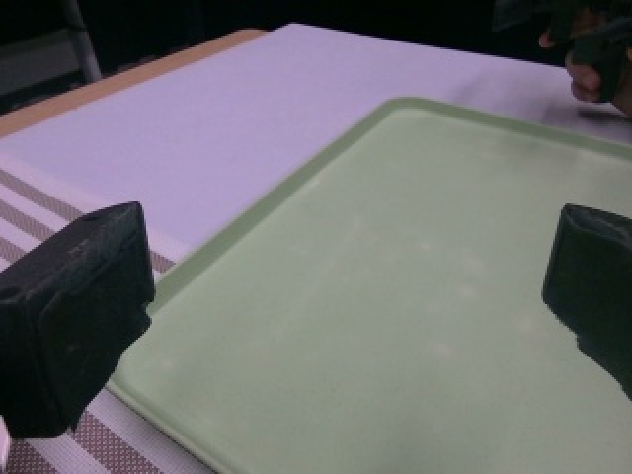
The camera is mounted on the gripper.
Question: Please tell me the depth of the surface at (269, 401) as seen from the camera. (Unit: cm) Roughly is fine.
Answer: 19 cm

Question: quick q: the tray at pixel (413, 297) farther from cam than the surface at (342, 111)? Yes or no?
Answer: No

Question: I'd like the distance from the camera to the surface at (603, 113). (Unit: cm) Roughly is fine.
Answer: 44 cm

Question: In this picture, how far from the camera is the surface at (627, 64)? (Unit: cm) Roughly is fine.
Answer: 38 cm

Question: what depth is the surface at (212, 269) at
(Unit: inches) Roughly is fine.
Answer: 10 in

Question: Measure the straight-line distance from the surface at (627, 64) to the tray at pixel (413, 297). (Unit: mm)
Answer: 326 mm

